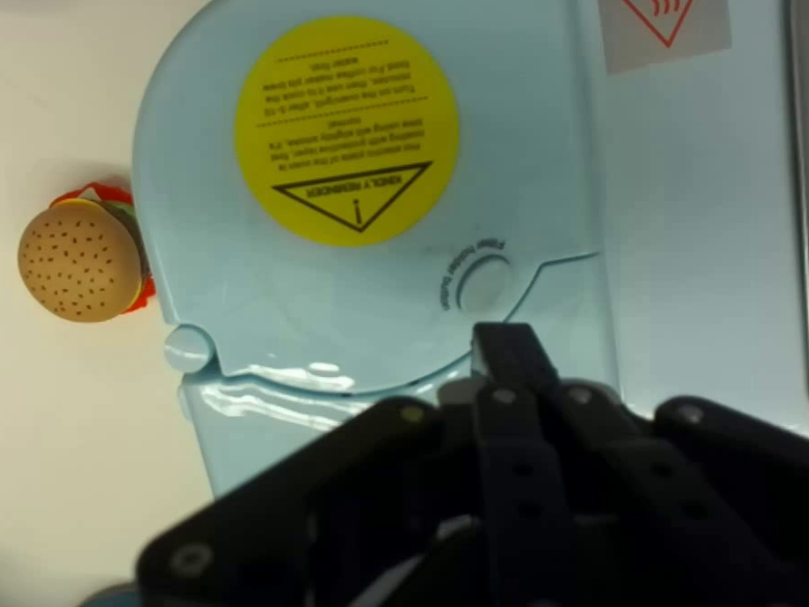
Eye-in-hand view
Jaw opening for the yellow round sticker at (x=348, y=114) (cm)? Leave out the unit. 6.4
Which is nearest the camera out of the toy hamburger at (x=86, y=277) and the yellow round sticker at (x=348, y=114)? yellow round sticker
Estimate depth: the small round button at (x=485, y=282). I need it in cm. Leave out the unit. 19.9
Give an estimate of the distance between the yellow round sticker at (x=348, y=114) and the small round button at (x=485, y=282). I need it in cm. Leave out the unit. 6.3
